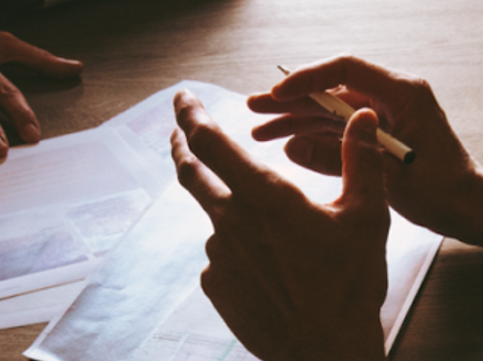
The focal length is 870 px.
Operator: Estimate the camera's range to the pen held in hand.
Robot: About 49.7 centimeters
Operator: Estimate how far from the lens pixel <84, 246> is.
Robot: About 50.1 centimeters
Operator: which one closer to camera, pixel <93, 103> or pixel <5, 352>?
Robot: Pixel <5, 352>
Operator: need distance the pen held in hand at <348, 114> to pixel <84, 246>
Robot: About 16.9 centimeters
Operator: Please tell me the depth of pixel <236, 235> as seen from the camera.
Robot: About 41.9 centimeters
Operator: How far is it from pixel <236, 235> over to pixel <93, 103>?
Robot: About 26.3 centimeters
